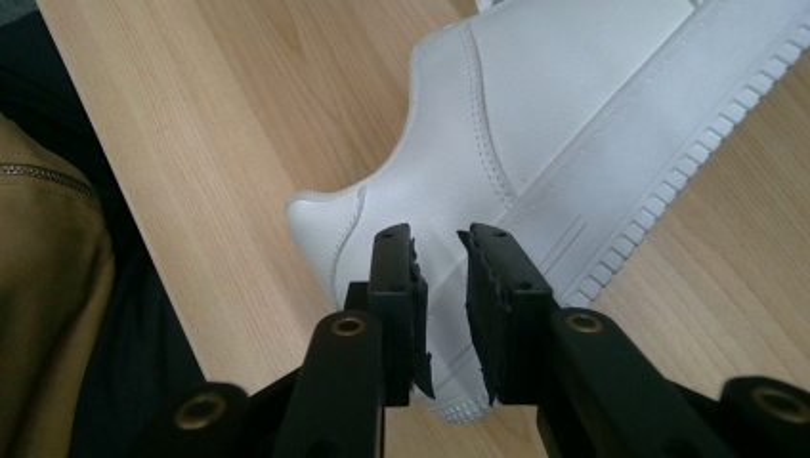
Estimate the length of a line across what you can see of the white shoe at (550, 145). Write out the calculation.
True size ≈ 10.1 cm
Edge pixels: (424, 38), (649, 228)
Size in pixels = √((649 - 424)² + (228 - 38)²) = 294 px
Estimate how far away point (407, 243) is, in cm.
9.3
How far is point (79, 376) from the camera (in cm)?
25.8
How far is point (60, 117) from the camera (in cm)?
32.1
